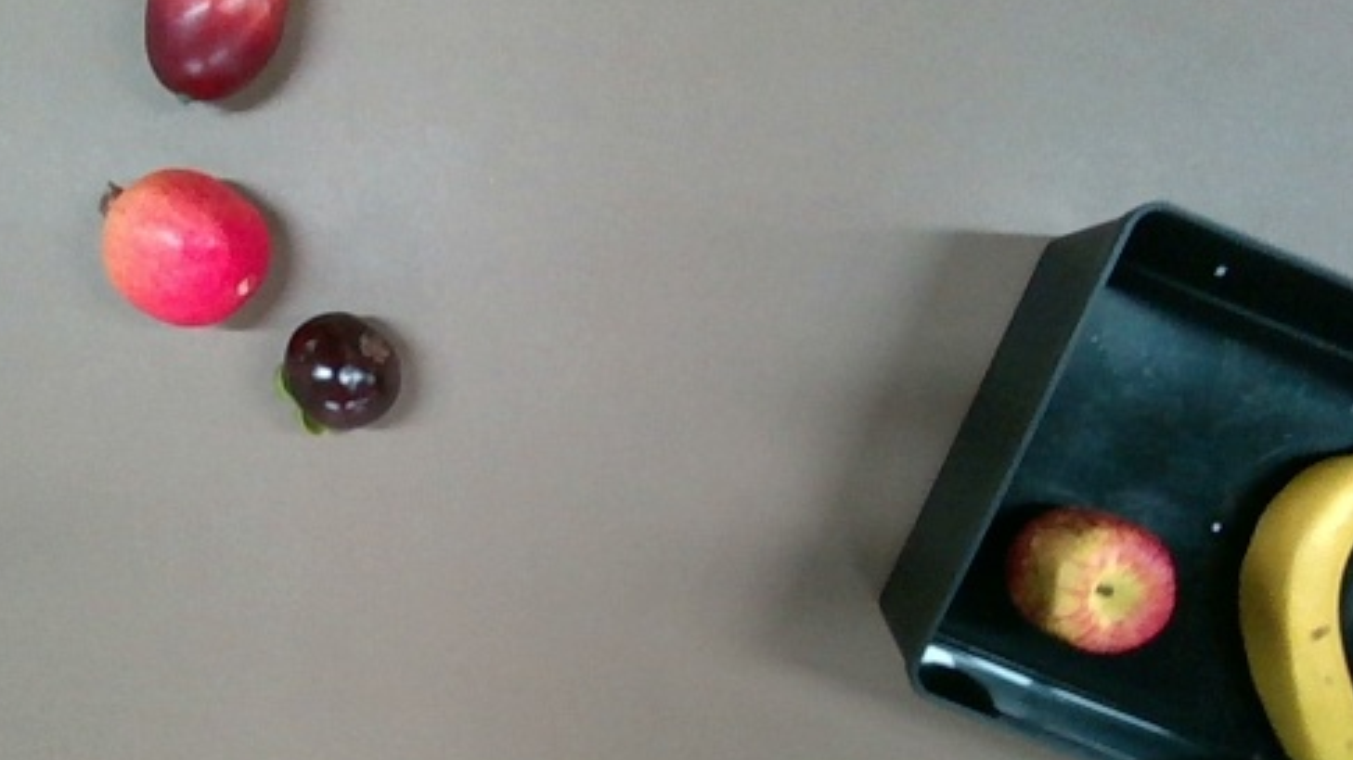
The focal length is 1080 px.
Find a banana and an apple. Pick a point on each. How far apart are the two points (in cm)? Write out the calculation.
Banana: at (1320, 619), depth ≈ 54.6 cm
Apple: at (1089, 580), depth ≈ 52.3 cm
Offset in the image plane ≈ 13.3 cm
Depth offset = 54.6 - 52.3 = 2.3 cm
Straight-line distance = √(offset in the image plane² + depth offset²) = √(13.3² + 2.3²) = 13.5 cm
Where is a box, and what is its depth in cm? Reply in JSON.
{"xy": [1011, 444], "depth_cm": 48.9}
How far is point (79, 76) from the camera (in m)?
0.57
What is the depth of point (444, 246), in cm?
57.7
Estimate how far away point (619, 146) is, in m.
0.56
